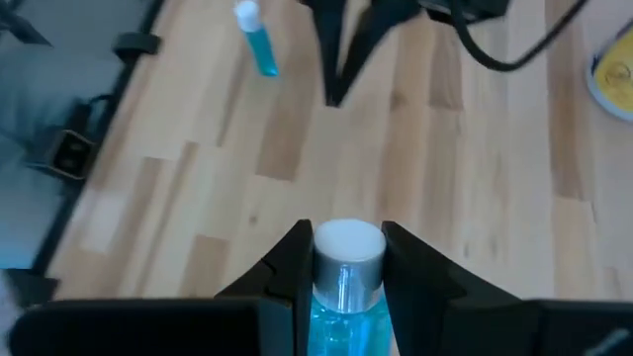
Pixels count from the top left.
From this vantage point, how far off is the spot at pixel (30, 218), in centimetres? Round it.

Somewhere near 38 cm.

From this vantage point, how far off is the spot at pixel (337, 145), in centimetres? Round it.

Close to 36 cm.

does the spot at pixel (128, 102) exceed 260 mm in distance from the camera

yes

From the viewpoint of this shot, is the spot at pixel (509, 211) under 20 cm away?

no

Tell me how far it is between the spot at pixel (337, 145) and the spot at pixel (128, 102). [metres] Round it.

0.26 m or so.

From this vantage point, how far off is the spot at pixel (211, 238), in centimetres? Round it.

Its depth is about 33 cm.

